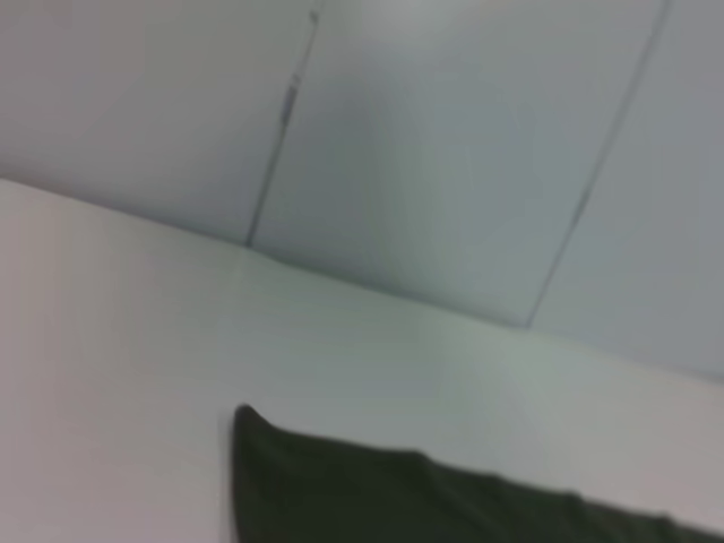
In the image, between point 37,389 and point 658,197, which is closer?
point 37,389

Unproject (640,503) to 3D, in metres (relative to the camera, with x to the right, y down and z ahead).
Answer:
(0.239, 0.190, 0.580)

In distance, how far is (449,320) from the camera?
86.4 cm

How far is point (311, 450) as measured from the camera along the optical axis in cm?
47.1

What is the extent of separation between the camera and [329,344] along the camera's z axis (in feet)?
2.165

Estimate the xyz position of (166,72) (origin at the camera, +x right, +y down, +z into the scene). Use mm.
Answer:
(-205, -222, 758)

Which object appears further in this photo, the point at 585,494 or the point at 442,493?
the point at 585,494

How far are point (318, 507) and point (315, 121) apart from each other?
497mm

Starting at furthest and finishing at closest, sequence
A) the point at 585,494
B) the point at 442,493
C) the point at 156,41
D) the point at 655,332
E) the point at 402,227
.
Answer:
the point at 655,332 > the point at 402,227 > the point at 156,41 > the point at 585,494 > the point at 442,493

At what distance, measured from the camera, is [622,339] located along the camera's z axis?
0.974 metres

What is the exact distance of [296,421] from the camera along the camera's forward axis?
504 mm

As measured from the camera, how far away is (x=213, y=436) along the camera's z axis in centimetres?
45.0

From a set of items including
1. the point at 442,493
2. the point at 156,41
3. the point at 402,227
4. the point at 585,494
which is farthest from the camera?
the point at 402,227

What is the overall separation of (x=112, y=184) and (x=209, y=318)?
27.1 centimetres

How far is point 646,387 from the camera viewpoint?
35.27 inches

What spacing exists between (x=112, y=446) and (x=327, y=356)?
253 mm

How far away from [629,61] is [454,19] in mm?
222

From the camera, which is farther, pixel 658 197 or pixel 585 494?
pixel 658 197

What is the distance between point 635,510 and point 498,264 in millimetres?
392

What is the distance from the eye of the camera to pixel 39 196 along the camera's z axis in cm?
76.4

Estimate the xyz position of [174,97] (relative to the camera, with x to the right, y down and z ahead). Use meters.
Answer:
(-0.199, -0.198, 0.769)

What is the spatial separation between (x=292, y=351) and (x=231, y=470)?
0.662 feet

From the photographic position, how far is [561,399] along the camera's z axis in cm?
74.3
